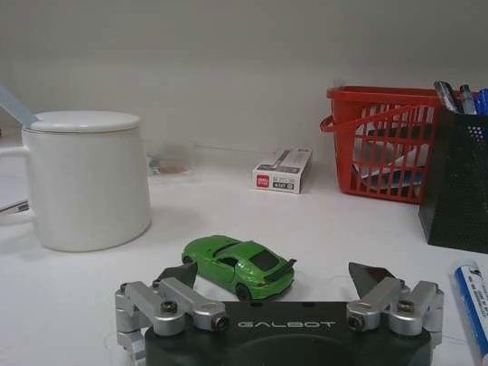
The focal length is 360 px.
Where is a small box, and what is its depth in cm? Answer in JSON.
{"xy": [282, 169], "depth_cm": 42.5}
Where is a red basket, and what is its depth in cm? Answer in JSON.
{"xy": [379, 142], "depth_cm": 37.3}
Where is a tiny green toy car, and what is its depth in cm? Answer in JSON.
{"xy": [240, 266], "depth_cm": 21.5}
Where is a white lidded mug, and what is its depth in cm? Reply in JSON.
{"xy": [85, 178], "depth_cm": 25.0}
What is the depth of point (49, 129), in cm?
23.8
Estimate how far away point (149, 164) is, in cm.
45.8
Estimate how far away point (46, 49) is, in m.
0.679
